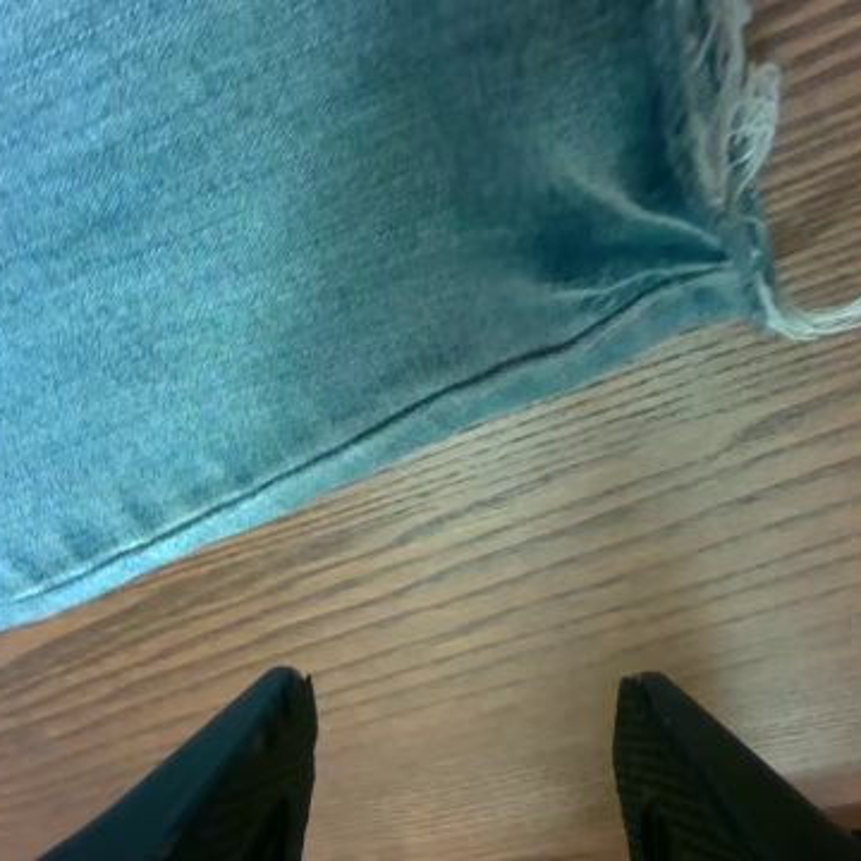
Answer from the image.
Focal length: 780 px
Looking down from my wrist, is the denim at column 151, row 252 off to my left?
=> yes
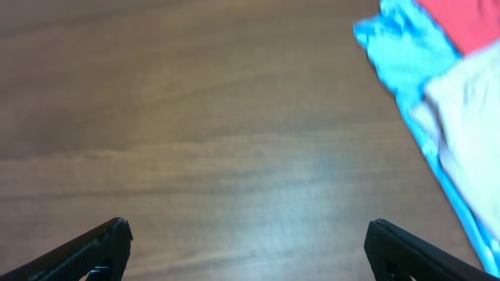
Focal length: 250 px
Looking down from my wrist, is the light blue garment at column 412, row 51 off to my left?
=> no
